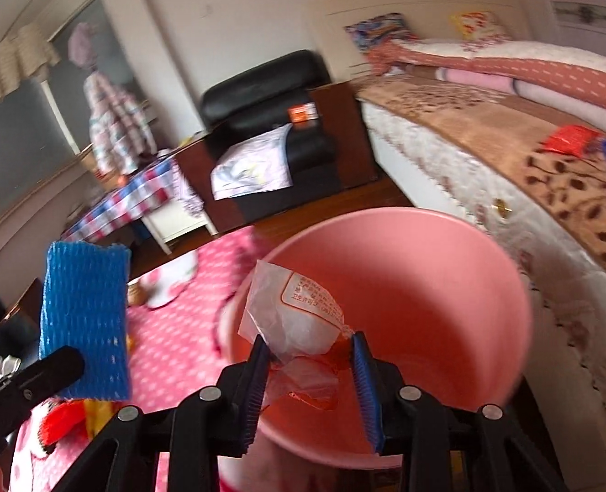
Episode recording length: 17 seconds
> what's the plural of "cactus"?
Cacti or cactuses
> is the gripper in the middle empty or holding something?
Holding something
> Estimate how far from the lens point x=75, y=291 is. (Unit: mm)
Roughly 116 millimetres.
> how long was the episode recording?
The episode recording was 17 seconds long.
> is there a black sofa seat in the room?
Yes, there is
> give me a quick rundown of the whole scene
It's a lived-in room with a bed on the right, a dark seat at the back and a small table with a checked cloth on the left. In front, a gripper has a crinkled clear plastic wrapper over a big pink tub, next to a pink polka-dot cloth. A blue foam piece is at the left by another black gripper part.
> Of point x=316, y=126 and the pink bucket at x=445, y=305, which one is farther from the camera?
Point x=316, y=126.
